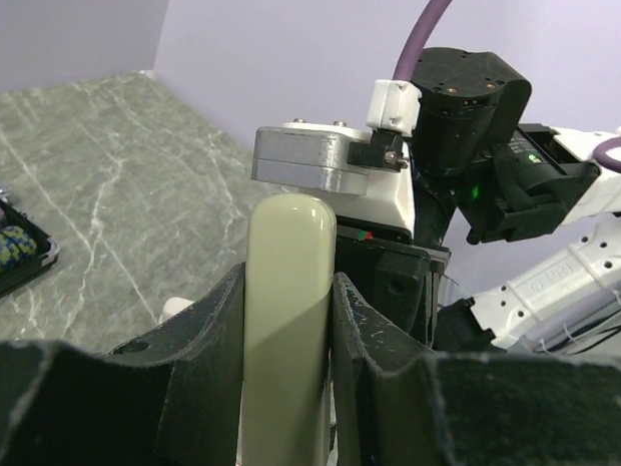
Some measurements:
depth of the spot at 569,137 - 291 millimetres
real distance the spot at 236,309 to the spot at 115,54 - 794 millimetres
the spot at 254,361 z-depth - 123 millimetres
